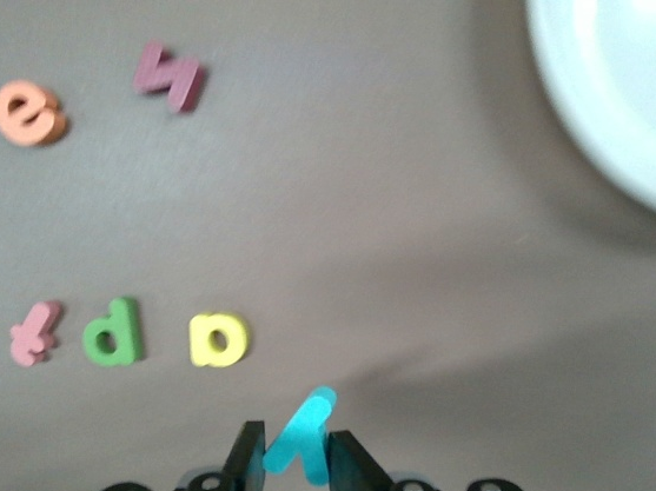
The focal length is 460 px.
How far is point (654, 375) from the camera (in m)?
0.211
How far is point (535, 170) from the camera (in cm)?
19.7
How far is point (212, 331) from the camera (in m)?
0.214
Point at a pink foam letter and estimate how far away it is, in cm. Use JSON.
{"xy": [159, 73], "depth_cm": 19.2}
